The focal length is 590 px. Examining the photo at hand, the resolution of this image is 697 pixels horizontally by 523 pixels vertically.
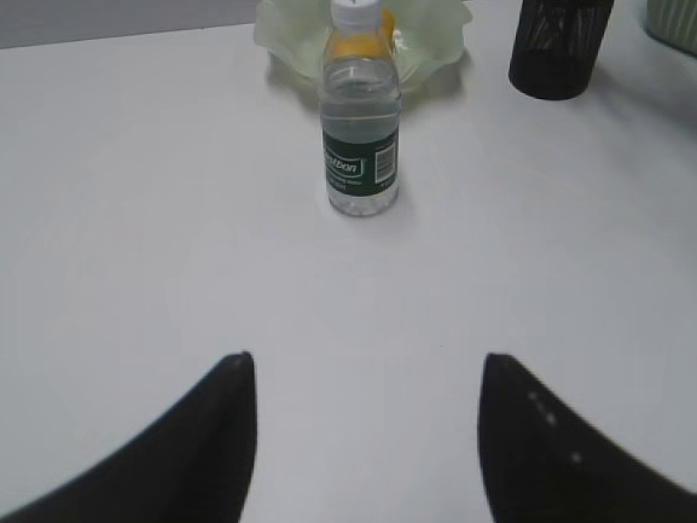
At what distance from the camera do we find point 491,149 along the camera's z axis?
1.731 ft

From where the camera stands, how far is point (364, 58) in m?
0.388

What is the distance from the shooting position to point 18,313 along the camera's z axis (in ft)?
1.394

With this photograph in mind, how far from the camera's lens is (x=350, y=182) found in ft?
1.462

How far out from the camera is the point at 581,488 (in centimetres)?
7.4

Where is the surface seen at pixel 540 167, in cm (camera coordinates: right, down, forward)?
(16.6, -8.1, 51.0)

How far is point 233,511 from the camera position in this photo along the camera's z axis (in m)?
0.106

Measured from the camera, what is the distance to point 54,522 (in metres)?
0.066

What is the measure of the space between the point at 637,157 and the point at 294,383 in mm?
357

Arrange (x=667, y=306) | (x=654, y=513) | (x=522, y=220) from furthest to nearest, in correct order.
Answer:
(x=522, y=220)
(x=667, y=306)
(x=654, y=513)

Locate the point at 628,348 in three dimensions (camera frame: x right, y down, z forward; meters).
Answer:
(0.185, 0.057, 0.397)

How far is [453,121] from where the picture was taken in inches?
21.79

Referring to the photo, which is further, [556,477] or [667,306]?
[667,306]

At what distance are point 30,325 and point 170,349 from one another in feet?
0.337

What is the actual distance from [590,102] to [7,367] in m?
0.534

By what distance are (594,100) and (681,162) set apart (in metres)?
0.103

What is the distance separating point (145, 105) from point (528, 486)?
56.7 cm

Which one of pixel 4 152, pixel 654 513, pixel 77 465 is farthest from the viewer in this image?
pixel 4 152

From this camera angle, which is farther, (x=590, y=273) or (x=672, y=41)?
(x=672, y=41)

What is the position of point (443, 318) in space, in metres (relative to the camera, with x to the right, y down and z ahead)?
(0.066, 0.039, 0.415)

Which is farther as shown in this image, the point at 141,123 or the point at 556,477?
the point at 141,123

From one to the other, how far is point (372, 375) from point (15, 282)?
10.73 inches

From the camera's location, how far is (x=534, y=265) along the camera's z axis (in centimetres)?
44.3
